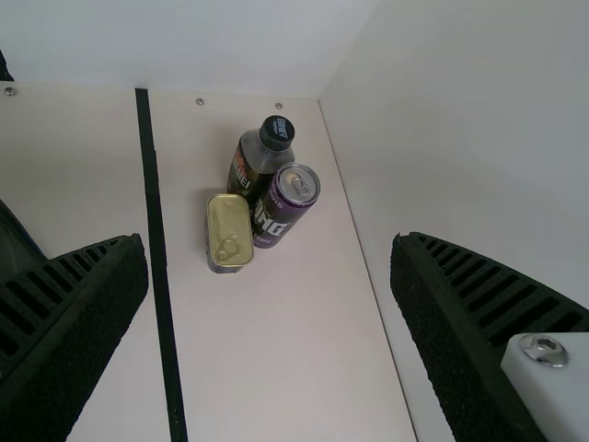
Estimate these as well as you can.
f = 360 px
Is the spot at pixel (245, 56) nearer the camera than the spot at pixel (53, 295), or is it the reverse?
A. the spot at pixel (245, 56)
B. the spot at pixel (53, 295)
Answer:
B
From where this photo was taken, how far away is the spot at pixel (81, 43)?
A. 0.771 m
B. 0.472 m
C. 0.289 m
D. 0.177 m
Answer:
B
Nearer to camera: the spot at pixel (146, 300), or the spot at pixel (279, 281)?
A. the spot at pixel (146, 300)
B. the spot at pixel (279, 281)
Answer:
A
